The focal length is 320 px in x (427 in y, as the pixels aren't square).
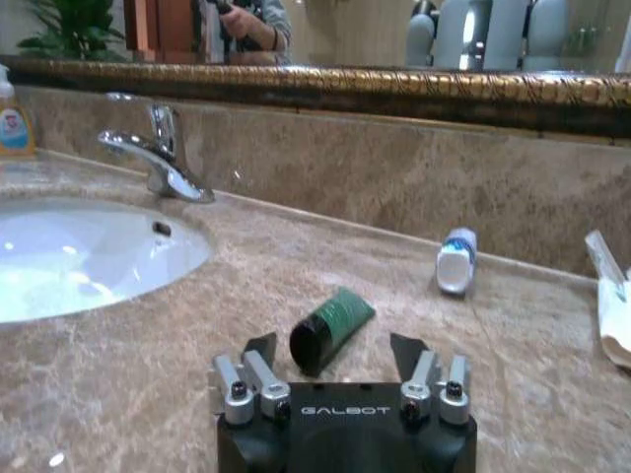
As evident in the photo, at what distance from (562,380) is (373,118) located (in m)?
0.345

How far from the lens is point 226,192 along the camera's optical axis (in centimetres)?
62.0

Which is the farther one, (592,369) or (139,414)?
(592,369)

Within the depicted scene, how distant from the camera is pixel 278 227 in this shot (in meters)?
0.477

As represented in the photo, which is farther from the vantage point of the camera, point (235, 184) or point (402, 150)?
point (235, 184)

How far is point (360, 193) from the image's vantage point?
1.654 feet

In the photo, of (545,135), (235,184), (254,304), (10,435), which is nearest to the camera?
(10,435)

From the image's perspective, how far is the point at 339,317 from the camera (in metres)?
0.238

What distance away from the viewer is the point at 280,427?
0.388 ft

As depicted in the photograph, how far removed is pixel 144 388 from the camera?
190 mm

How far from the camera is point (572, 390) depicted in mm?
220

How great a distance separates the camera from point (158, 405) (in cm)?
18.0

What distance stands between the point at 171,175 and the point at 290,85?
236mm

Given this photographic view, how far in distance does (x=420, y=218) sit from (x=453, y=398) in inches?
14.35

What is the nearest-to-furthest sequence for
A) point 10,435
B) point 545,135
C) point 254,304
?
point 10,435 < point 254,304 < point 545,135

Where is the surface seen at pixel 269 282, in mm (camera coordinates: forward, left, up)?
(322, 50, -30)

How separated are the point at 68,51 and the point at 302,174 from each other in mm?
938

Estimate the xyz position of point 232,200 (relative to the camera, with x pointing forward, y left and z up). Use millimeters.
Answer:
(582, 158, 57)

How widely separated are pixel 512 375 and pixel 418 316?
0.261 ft

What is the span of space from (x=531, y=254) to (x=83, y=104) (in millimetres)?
955

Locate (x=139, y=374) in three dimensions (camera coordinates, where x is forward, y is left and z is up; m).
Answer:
(0.200, 0.113, -0.063)

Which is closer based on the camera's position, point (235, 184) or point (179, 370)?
point (179, 370)

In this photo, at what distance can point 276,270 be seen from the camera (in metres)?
0.347
